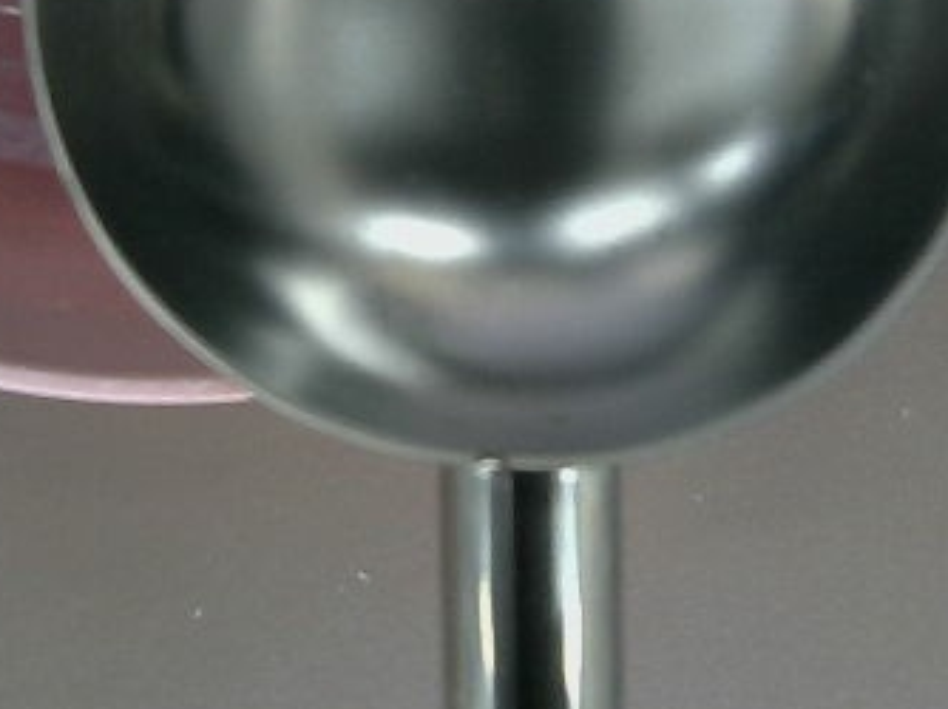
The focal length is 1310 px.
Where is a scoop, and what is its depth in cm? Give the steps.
Pixel: (529, 72)
Endpoints: (95, 229), (938, 229)
Size in pixels = 938 - 95 = 843 px
Actual size ~ 8.3 cm
Distance = focal length * actual size / size in pixels = 1310 * 8.3 / 843 = 12.9 cm
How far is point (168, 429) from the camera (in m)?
0.250
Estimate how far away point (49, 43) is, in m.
0.134
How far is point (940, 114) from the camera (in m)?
0.133
